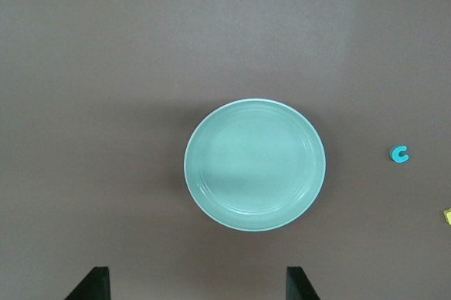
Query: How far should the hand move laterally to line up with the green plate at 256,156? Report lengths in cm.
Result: Right by 6.5 centimeters.
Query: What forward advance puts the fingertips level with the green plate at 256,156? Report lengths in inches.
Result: 10.9 inches.
